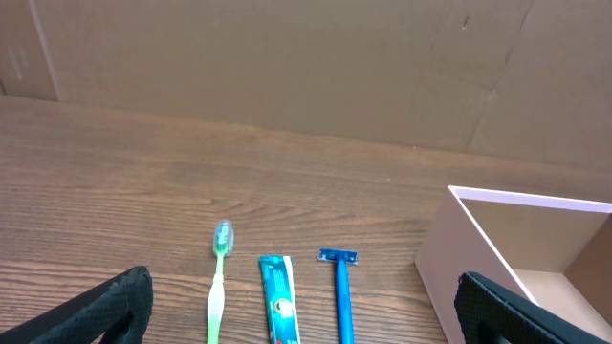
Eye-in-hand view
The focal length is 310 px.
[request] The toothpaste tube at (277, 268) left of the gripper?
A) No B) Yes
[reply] B) Yes
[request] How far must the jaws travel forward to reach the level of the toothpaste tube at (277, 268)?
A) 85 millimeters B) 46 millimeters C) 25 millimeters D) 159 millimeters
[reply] D) 159 millimeters
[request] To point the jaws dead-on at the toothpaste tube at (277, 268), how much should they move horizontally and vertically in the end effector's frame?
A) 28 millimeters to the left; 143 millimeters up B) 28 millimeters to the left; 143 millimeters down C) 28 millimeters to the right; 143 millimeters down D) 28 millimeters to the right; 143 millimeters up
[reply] B) 28 millimeters to the left; 143 millimeters down
